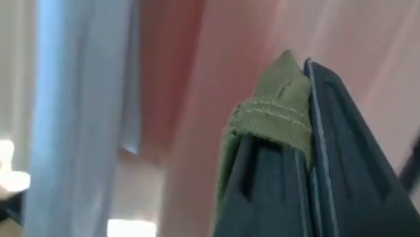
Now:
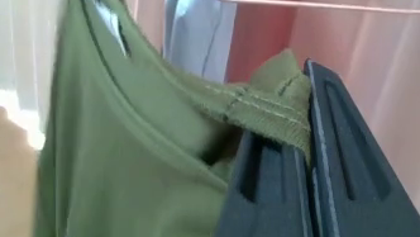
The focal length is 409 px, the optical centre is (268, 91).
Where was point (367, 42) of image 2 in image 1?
out of view
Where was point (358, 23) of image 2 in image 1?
out of view
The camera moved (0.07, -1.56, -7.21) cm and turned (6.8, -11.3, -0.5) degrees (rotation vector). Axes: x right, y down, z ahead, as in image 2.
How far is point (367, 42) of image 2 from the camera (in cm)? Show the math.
In image 1: out of view, so can't triangulate
Depth by eye ≈ 60.2 cm
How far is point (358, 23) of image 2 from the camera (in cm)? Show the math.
In image 1: out of view, so can't triangulate
Depth by eye ≈ 60.0 cm
